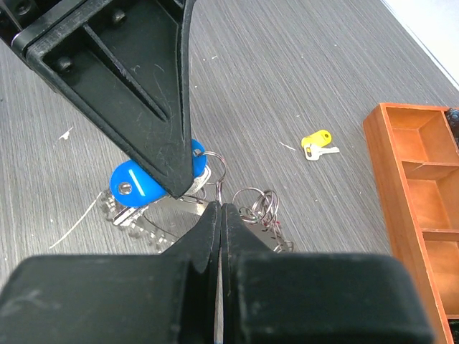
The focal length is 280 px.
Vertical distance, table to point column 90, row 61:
9 inches
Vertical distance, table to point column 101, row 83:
9 inches
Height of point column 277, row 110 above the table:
0 inches
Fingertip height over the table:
7 inches
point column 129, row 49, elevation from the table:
9 inches
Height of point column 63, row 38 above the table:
10 inches
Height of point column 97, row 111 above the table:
9 inches
